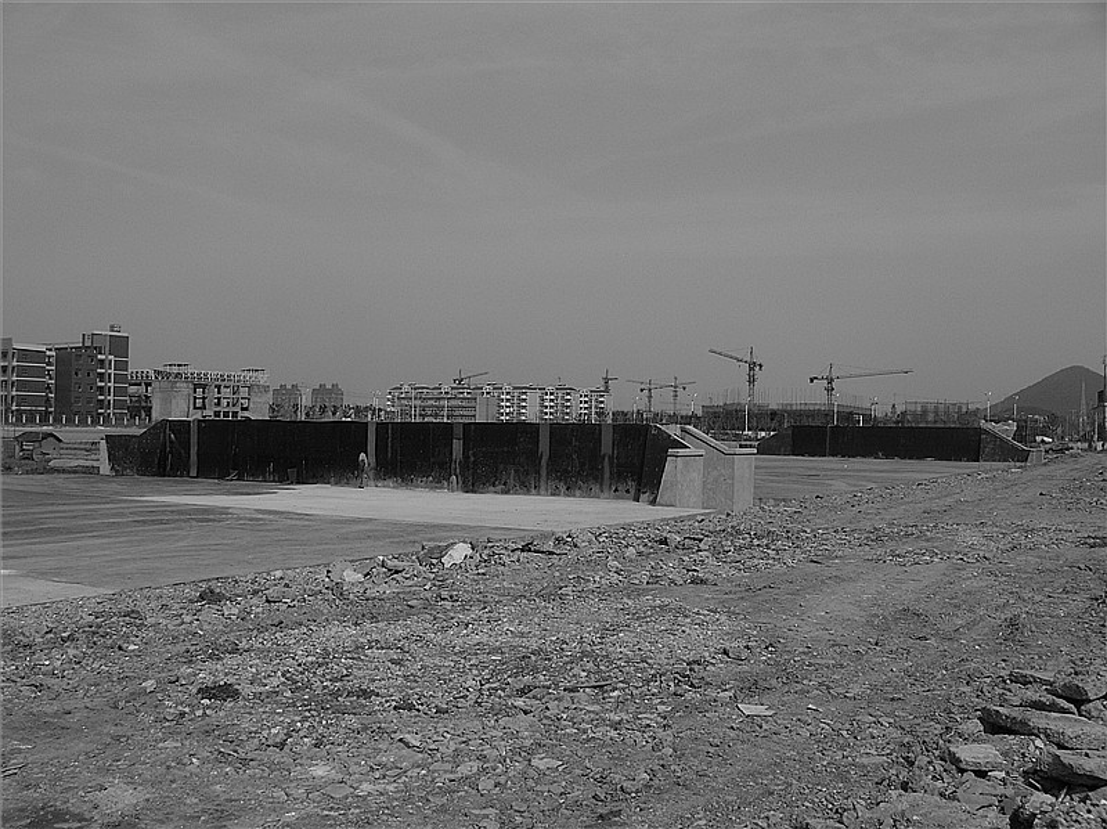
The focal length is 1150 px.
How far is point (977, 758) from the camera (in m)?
5.755
